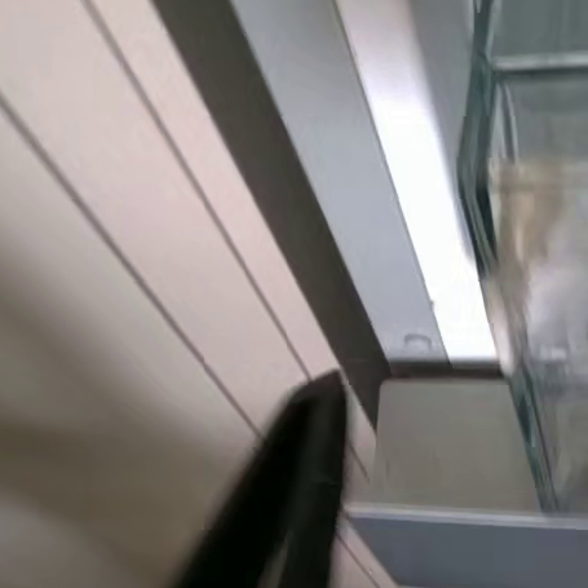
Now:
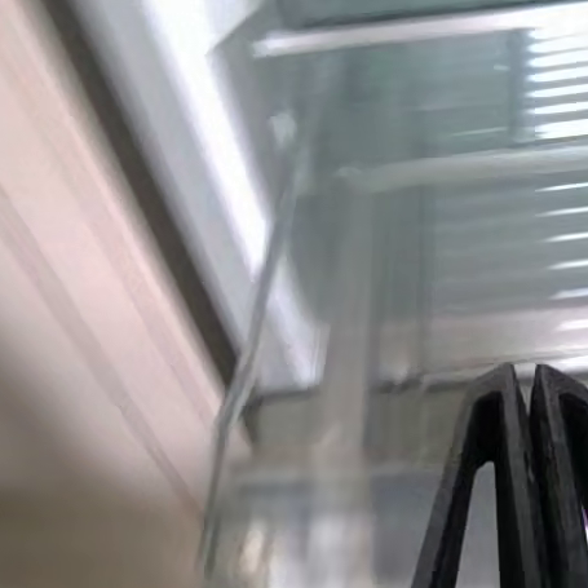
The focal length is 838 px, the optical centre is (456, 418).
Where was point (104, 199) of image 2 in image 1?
[142, 51]
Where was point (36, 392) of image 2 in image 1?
[72, 324]
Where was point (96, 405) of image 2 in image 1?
[152, 348]
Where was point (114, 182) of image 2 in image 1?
[159, 21]
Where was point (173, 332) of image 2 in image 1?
[258, 266]
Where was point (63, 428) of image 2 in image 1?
[113, 370]
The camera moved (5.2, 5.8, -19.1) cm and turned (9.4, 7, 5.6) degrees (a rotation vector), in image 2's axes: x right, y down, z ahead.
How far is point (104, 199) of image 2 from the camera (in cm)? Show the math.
In image 1: (142, 51)
Lens distortion: small
With the camera's turn undone = (142, 51) rotated by (-9.4, -7, -5.6) degrees = (12, 226)
Disparity in x = 12 - 104 = -92 px
Pixels from centre = 12 - 456 = -444 px
Depth = (focal length * move right - pixels from centre * move ahead) / disparity = (838 * 5.2 - (-444) * (-19.1)) / (-92) = (4357.6 - 8480.4) / (-92) = -4122.8 / (-92) = 44.8 cm
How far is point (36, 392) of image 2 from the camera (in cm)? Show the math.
In image 1: (72, 324)
Lens distortion: small
With the camera's turn undone = (72, 324) rotated by (-9.4, -7, -5.6) degrees = (-60, 506)
Disparity in y = 506 - 392 = 114 px
Pixels from centre = 506 - 418 = 88 px
Depth = (focal length * move down - pixels from centre * move ahead) / disparity = (838 * 5.8 - 88 * (-19.1)) / 114 = (4860.4 - (-1680.8)) / 114 = 6541.2 / 114 = 57.4 cm
